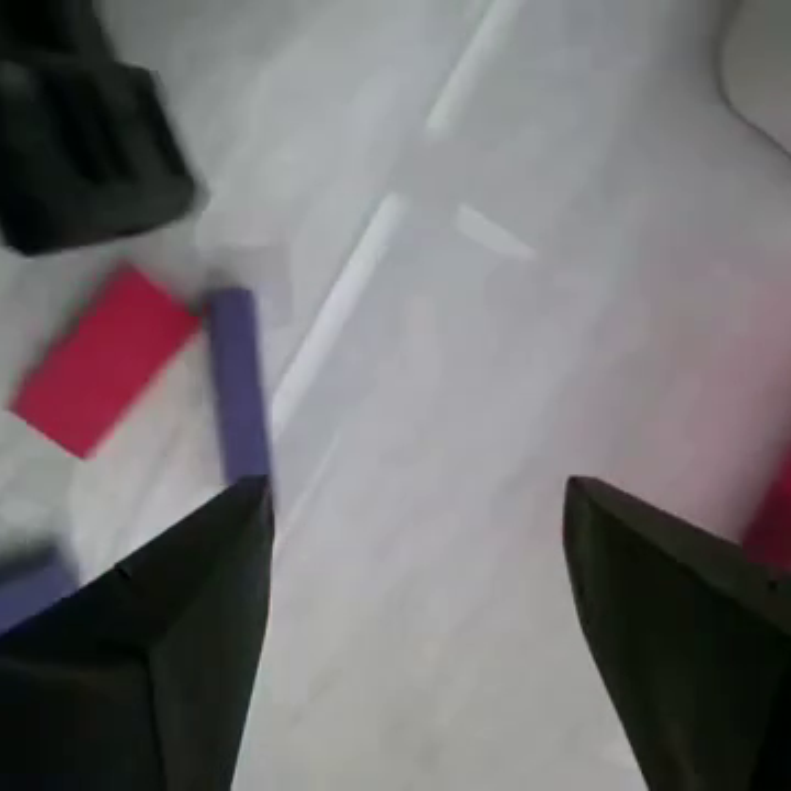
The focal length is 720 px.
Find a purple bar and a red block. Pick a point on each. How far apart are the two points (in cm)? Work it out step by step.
Purple bar: at (234, 319), depth ≈ 23.0 cm
Red block: at (102, 365), depth ≈ 22.7 cm
Difference in the image plane ≈ 4.4 cm
Depth difference = 23.0 - 22.7 = 0.3 cm
Straight-line distance = sqrt(difference in the image plane^2 + depth difference^2) = sqrt(4.4^2 + 0.3^2) = 4.4 cm
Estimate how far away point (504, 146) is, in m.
0.261
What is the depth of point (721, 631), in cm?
6.8
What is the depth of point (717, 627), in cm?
6.8
